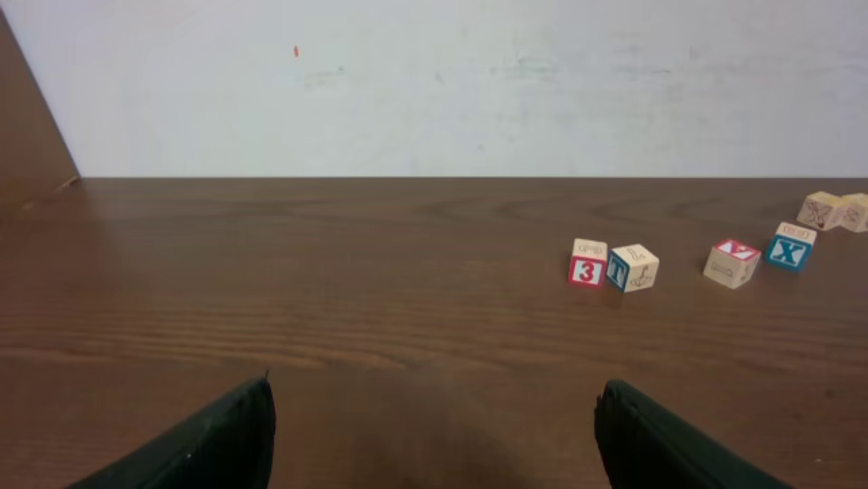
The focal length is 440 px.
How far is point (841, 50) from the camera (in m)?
0.506
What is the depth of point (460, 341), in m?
0.340
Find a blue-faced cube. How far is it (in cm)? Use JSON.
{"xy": [791, 246], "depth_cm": 40.1}
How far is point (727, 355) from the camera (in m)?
0.322
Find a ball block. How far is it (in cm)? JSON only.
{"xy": [589, 250], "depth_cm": 38.9}
